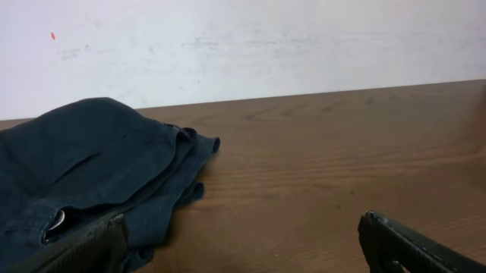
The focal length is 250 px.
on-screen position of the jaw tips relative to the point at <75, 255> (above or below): above
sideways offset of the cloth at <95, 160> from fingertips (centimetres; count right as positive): -18.2
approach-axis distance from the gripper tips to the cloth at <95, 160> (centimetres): 18.5
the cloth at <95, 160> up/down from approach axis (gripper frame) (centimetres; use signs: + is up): -8.5
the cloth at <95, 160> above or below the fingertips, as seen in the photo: above
